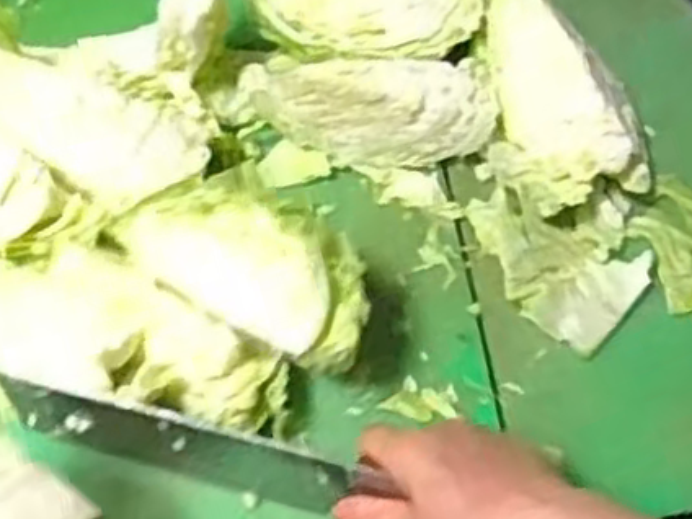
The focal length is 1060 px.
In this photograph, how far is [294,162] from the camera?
719 millimetres

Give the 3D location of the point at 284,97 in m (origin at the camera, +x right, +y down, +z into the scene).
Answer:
(-0.037, -0.103, 0.683)

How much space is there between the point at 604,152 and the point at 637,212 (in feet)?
0.184

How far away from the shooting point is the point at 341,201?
2.325 ft

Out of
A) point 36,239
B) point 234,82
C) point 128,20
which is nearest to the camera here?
point 36,239

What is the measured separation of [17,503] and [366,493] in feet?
0.544

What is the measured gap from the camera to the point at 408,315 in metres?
0.672

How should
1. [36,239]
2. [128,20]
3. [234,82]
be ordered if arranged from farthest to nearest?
[128,20]
[234,82]
[36,239]

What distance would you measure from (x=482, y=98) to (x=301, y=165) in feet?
0.423

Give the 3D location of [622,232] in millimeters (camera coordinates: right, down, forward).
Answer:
(182, -18, 683)

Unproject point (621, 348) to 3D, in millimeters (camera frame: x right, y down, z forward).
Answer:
(175, 57, 656)

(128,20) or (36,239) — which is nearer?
(36,239)

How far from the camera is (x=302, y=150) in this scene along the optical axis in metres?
0.720

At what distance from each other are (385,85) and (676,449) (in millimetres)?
292

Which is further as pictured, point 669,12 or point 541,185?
point 669,12

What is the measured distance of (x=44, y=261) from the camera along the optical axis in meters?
0.658

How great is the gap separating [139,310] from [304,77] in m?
0.173

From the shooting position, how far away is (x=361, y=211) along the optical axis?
0.704 meters

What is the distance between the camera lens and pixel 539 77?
2.244 ft

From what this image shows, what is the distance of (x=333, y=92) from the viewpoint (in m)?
0.669

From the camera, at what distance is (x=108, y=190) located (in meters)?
0.674

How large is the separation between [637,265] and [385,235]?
0.165 metres

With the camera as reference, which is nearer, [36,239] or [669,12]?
[36,239]
